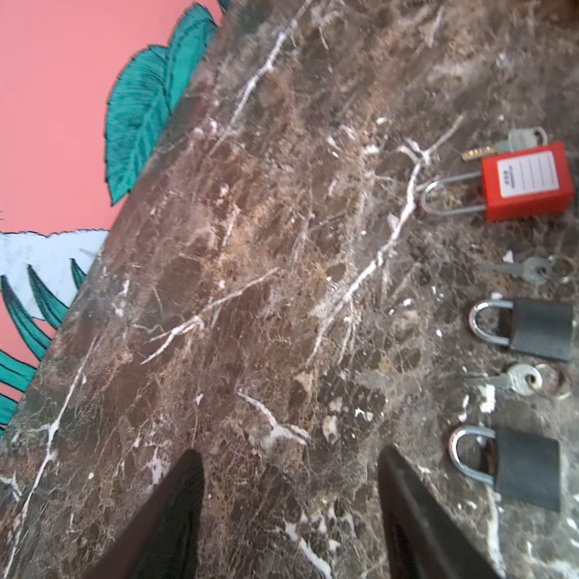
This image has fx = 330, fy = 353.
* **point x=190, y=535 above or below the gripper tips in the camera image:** Below.
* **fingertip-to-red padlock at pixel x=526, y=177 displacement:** Right 15.8 cm, up 4.9 cm and forward 15.2 cm.
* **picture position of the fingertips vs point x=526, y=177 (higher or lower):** Lower.
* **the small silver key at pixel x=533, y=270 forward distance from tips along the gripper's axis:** 12.4 cm.
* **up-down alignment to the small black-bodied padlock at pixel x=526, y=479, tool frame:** Down 7.3 cm.
